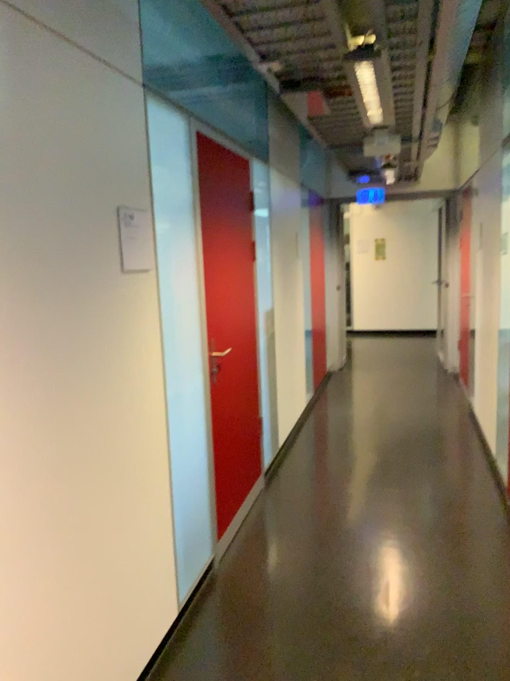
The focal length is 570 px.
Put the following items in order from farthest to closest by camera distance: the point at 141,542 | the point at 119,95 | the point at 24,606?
the point at 141,542 > the point at 119,95 > the point at 24,606

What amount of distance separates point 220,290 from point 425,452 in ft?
7.43

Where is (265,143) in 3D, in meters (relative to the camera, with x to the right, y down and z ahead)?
(0.08, -1.30, 3.92)

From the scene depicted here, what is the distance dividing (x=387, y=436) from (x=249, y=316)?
6.24 feet

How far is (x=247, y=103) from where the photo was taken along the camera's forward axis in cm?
379

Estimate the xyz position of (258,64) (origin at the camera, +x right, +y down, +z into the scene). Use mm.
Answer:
(16, -1123, 2381)

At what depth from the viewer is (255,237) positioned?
3.62 m

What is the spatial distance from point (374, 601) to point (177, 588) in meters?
0.86

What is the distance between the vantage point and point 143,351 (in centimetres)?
207

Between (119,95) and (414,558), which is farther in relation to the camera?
(414,558)

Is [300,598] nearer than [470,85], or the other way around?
[300,598]

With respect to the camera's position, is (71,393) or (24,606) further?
(71,393)

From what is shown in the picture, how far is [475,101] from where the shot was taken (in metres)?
4.52

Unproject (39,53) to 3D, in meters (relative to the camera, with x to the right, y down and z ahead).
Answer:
(-0.55, -0.72, 1.47)

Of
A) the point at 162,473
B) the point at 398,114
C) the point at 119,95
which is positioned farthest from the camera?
the point at 398,114

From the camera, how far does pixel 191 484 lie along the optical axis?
2562mm

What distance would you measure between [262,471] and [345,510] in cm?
69

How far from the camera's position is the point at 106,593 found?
1.80 metres

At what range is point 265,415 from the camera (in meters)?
3.87

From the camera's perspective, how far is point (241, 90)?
385cm

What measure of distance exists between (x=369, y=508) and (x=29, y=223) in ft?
8.76

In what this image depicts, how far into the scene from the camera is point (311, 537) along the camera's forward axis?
307 centimetres

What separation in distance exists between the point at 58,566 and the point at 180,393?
1.00 meters
